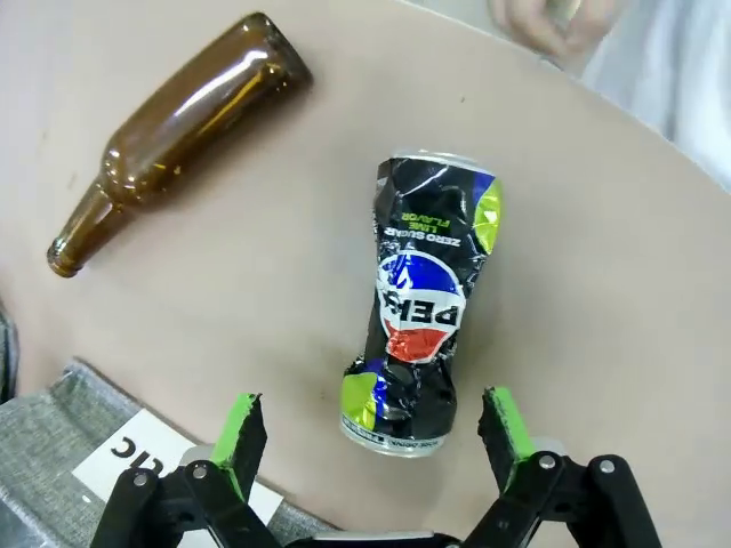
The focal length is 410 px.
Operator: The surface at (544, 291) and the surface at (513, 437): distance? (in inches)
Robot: roughly 4.7 in
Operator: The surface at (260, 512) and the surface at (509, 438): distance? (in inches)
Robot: roughly 6.9 in
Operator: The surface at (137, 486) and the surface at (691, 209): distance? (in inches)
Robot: roughly 11.4 in
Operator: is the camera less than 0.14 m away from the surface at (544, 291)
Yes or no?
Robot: No.
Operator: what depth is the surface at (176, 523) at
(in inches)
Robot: I'd say 3.4 in.
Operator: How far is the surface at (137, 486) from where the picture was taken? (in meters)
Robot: Roughly 0.083 m from the viewpoint.
